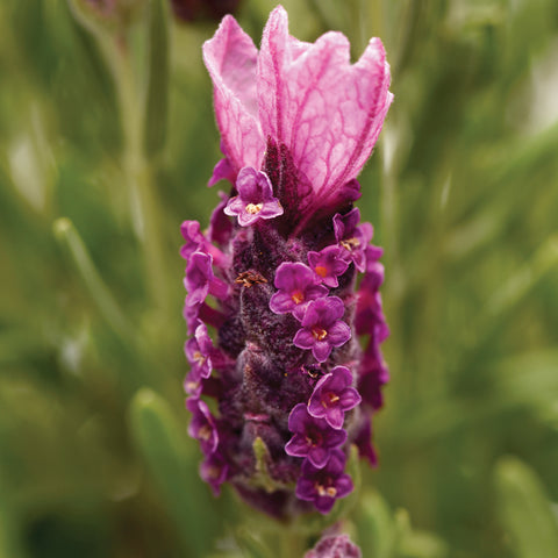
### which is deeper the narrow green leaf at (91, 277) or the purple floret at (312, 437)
the narrow green leaf

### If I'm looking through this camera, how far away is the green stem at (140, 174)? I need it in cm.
17cm

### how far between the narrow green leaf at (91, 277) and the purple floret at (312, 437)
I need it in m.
0.04m

